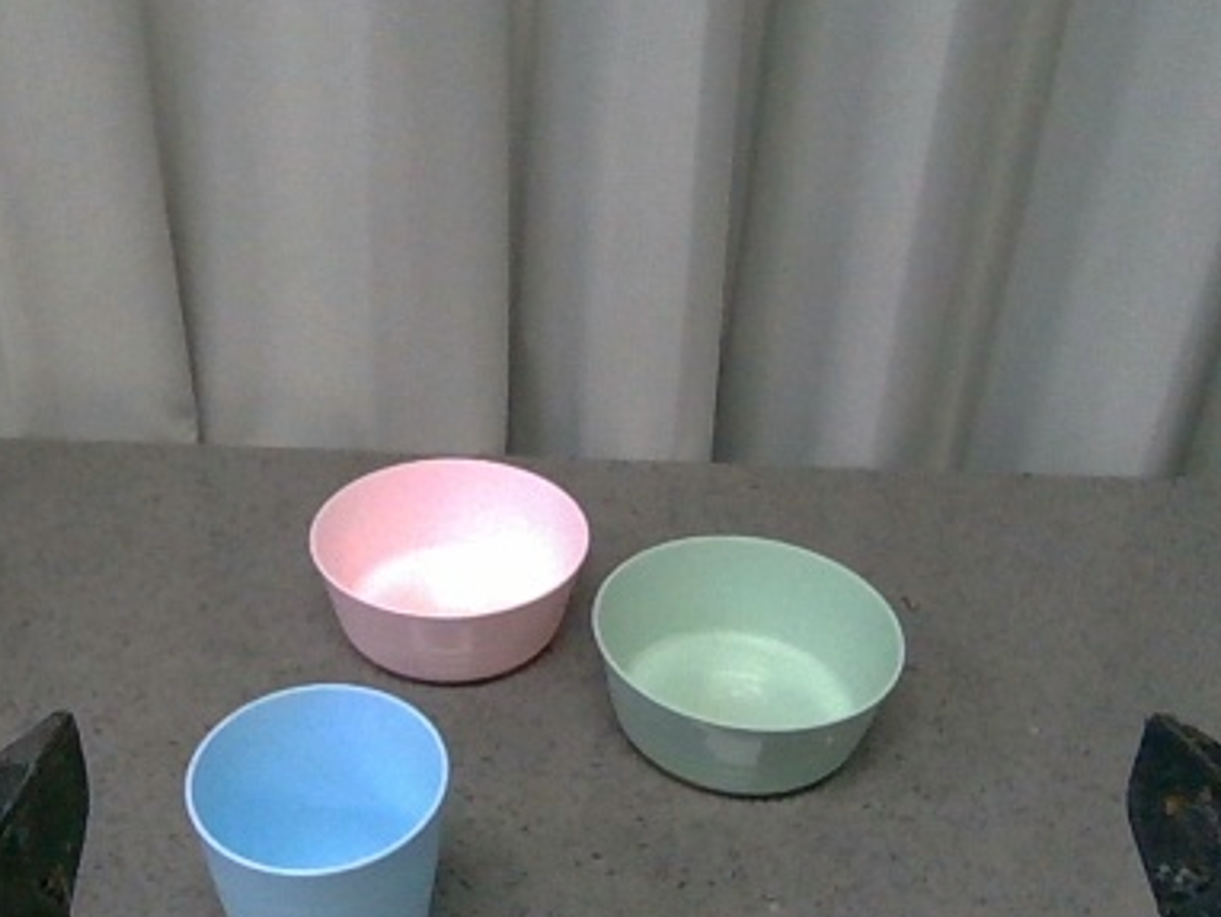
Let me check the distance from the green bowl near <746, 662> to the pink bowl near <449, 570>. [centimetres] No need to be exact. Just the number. 15
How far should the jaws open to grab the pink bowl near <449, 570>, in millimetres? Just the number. 114
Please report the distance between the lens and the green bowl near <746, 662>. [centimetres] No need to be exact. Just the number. 54
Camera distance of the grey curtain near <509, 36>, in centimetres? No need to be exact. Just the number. 61
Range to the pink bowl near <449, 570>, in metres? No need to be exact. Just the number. 0.60
